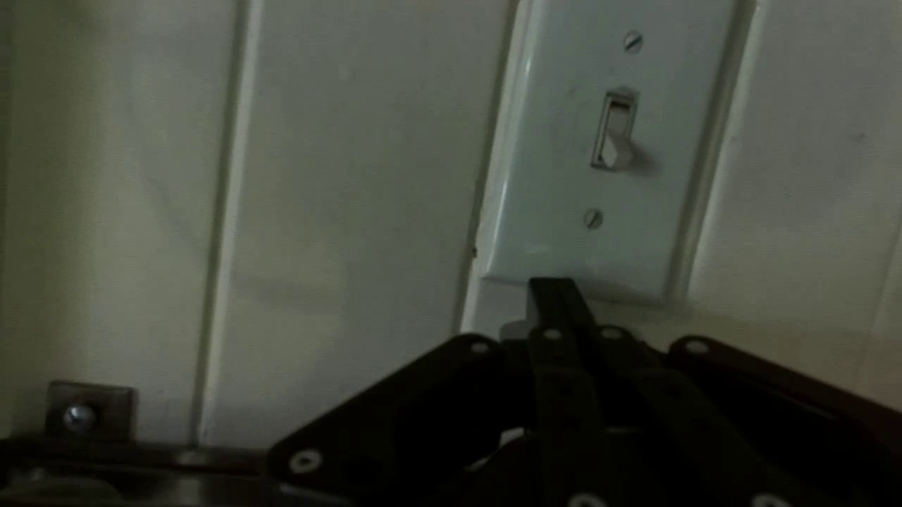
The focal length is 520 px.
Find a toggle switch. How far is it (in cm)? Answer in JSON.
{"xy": [612, 157], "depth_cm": 17.5}
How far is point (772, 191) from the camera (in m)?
0.191
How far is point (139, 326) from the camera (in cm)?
16.6
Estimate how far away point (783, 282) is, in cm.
19.9
